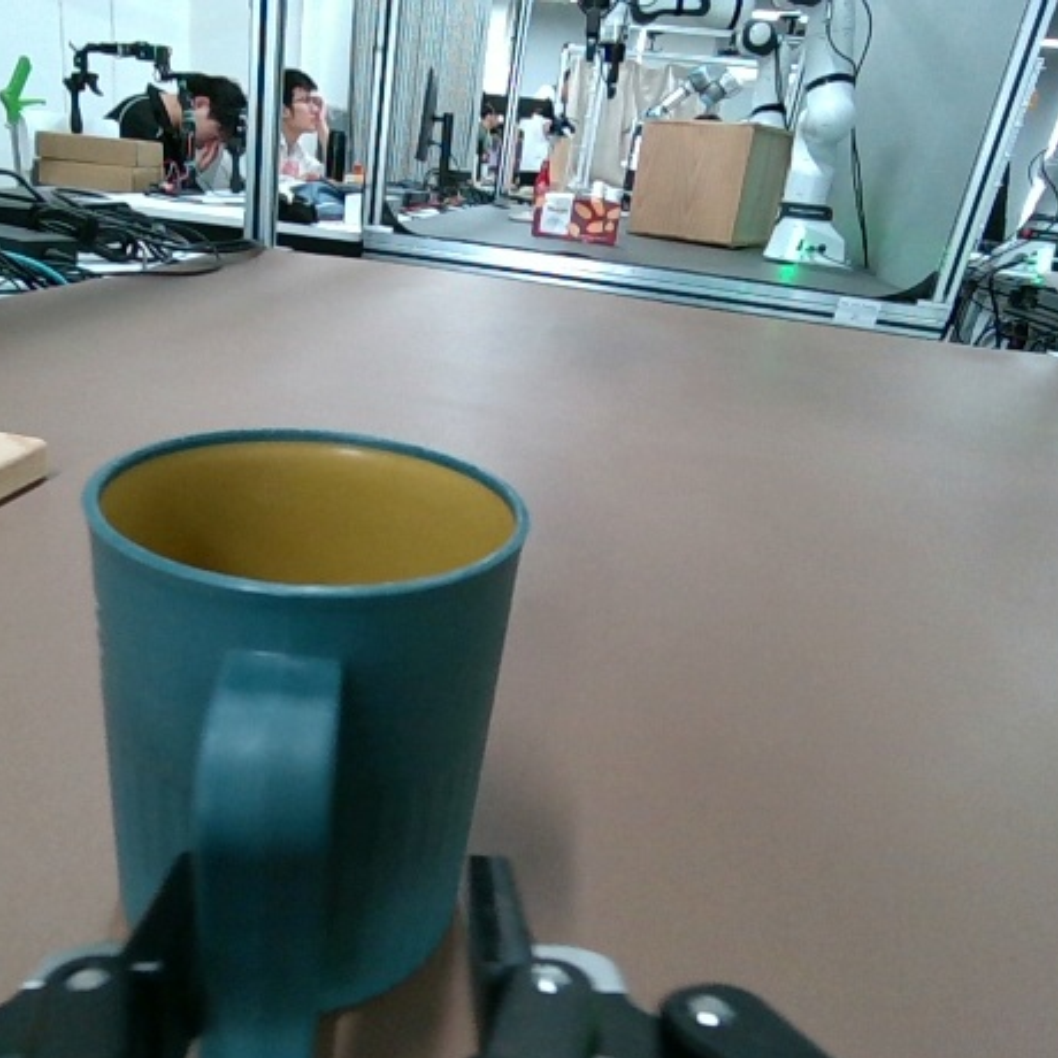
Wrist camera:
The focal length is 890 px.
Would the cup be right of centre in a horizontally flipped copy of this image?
yes
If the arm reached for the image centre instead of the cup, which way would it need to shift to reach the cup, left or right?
left
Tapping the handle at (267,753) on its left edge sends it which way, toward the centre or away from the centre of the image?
toward the centre
